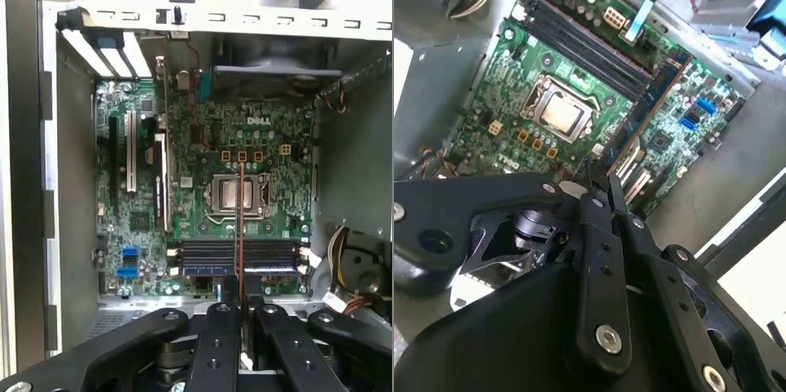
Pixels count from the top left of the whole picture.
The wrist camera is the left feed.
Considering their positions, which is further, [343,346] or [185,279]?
[185,279]

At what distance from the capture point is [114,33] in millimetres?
220

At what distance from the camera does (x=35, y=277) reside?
216mm

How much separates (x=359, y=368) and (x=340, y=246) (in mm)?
299

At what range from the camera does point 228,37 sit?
212 mm

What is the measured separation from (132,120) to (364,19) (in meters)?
0.232

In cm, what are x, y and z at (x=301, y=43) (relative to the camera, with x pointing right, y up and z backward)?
(7.2, 10.4, -21.6)

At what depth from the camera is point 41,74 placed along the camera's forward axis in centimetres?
21.0

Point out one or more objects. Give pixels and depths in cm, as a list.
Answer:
- processor socket (226, 194): 36.4 cm
- green motherboard (280, 176): 36.7 cm

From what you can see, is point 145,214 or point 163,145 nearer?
point 163,145

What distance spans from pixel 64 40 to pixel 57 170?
118 millimetres

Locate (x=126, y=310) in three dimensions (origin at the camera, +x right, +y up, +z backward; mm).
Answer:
(-81, -135, -383)

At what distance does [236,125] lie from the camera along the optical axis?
365 mm

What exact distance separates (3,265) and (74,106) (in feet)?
0.683

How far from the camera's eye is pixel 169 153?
11.89 inches

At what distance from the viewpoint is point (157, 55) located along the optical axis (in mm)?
289

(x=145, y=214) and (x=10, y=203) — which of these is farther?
(x=145, y=214)

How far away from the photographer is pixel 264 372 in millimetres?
85
